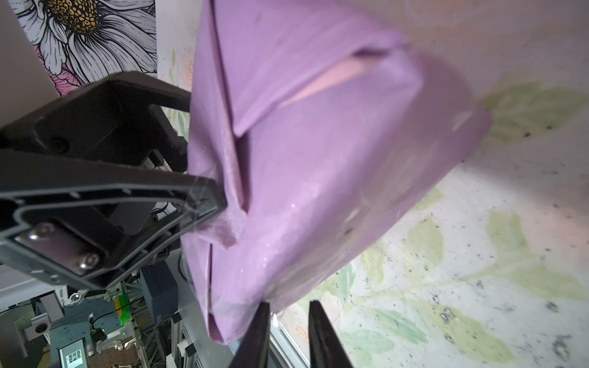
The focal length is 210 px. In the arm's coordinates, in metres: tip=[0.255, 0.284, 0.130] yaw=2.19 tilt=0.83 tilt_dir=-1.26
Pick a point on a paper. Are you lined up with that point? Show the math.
Paper: pixel (318, 159)
Spot straight below the gripper: (304, 298)
Offset right in the image ≈ 0.029 m
Offset up in the image ≈ 0.068 m
Image right, in the arm's axes = (cos(yaw), sin(yaw)) = (cos(2.19), sin(2.19)) = (-0.580, 0.814)
Image up, in the arm's axes = (-sin(yaw), cos(yaw)) = (-0.814, -0.580)
Move = offset right · image right + offset up · image up = 0.029 · (-0.580, 0.814) + 0.068 · (-0.814, -0.580) = (-0.072, -0.016) m
Target = tip + move = (0.255, 0.284) + (-0.072, -0.016) = (0.183, 0.268) m
Length of the move = √((-0.072)² + (-0.016)²) = 0.074 m
Lined up (within 0.02 m)? 0.074 ≥ 0.02, so no
